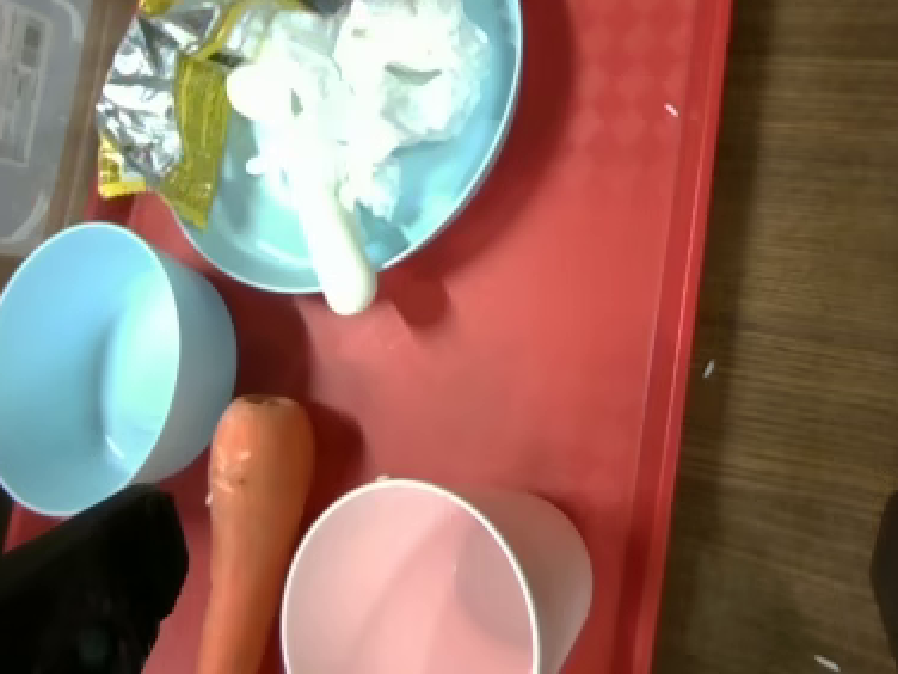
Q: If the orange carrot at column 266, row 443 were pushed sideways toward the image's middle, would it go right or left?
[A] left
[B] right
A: [B] right
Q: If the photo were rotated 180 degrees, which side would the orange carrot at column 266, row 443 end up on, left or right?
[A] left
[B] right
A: [B] right
